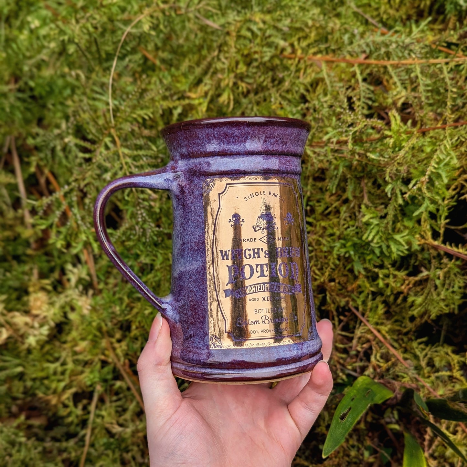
### Tell me if the purple ceramic mug would slide into a 17 cm opening without touching the sides.
A: Yes
B: No
A

### Based on this photo, what's the distance between the mug rim @ x=236, y=122 and the mug base @ x=245, y=372?
A: 26 cm
B: 7 cm
C: 14 cm
D: 49 cm
C

### How long would the mug base be if I held it up to a ruler?
A: 16 cm
B: 4 cm
C: 8 cm
D: 32 cm
C

